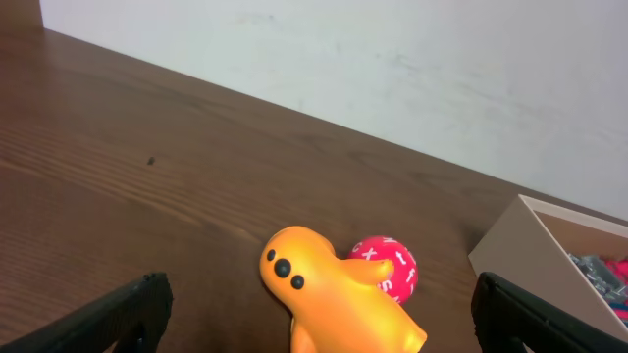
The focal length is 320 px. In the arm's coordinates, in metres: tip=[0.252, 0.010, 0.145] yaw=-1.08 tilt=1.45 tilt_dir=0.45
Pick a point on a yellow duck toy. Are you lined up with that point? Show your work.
Yellow duck toy: at (349, 320)
Where the gripper would land, going straight down: below the picture
Offset right in the picture ≈ 0.059 m
Offset up in the picture ≈ 0.066 m
Picture right, in the arm's axes = (cos(yaw), sin(yaw)) = (cos(-1.08), sin(-1.08)) = (0.471, -0.882)
Picture up, in the arm's axes = (-sin(yaw), cos(yaw)) = (0.882, 0.471)
Move = offset right × picture right + offset up × picture up = 0.059 × (0.471, -0.882) + 0.066 × (0.882, 0.471) = (0.086, -0.021) m
Goal = tip + move = (0.252, 0.010) + (0.086, -0.021) = (0.338, -0.011) m
Length of the move = √(0.086² + (-0.021)²) = 0.089 m
Lined up (within 0.02 m)? 0.089 ≥ 0.02, so no
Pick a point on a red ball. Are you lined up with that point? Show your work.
Red ball: at (378, 248)
Where the gripper would land, going straight down: below the picture
Offset right in the picture ≈ 0.090 m
Offset up in the picture ≈ 0.136 m
Picture right, in the arm's axes = (cos(yaw), sin(yaw)) = (cos(-1.08), sin(-1.08)) = (0.471, -0.882)
Picture up, in the arm's axes = (-sin(yaw), cos(yaw)) = (0.882, 0.471)
Move = offset right × picture right + offset up × picture up = 0.090 × (0.471, -0.882) + 0.136 × (0.882, 0.471) = (0.162, -0.015) m
Goal = tip + move = (0.252, 0.010) + (0.162, -0.015) = (0.414, -0.005) m
Length of the move = √(0.162² + (-0.015)²) = 0.163 m
Lined up (within 0.02 m)? 0.163 ≥ 0.02, so no
